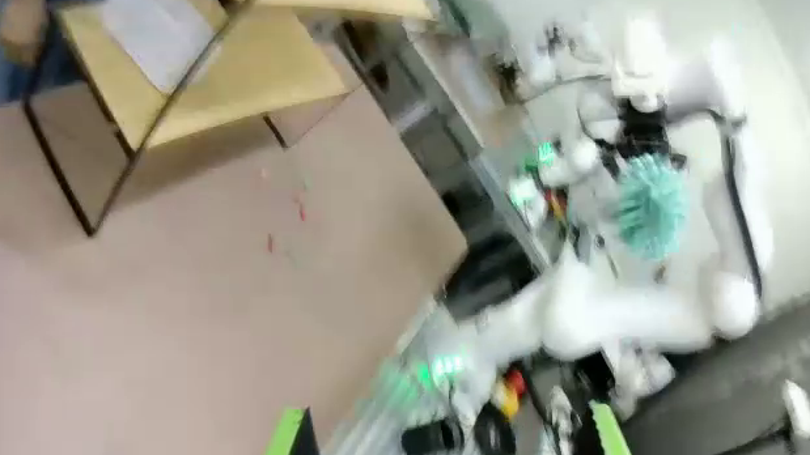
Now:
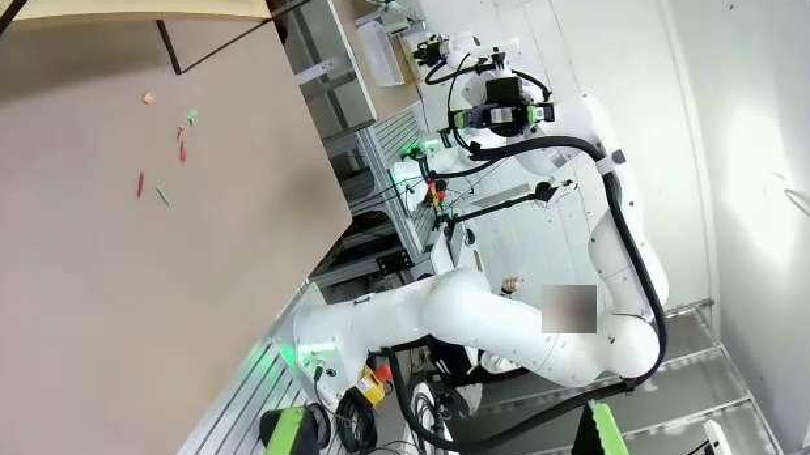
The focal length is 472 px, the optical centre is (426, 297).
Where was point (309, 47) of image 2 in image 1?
[415, 88]
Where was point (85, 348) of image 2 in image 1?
[239, 378]
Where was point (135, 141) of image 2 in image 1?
[260, 212]
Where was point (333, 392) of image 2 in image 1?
[468, 408]
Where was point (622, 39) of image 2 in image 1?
[706, 20]
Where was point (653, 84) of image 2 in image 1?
[747, 59]
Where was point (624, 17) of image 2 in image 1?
out of view
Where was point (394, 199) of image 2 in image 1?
[515, 218]
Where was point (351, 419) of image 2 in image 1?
[489, 431]
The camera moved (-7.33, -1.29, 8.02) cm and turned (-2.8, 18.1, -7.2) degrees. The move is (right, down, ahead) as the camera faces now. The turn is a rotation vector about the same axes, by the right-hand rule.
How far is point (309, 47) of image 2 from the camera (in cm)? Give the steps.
Same point in image 1: (415, 88)
Lens distortion: too large to triangulate
Estimated depth: about 347.4 cm
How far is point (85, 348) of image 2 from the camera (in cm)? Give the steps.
Same point in image 1: (239, 378)
Lens distortion: too large to triangulate
Estimated depth: about 36.5 cm
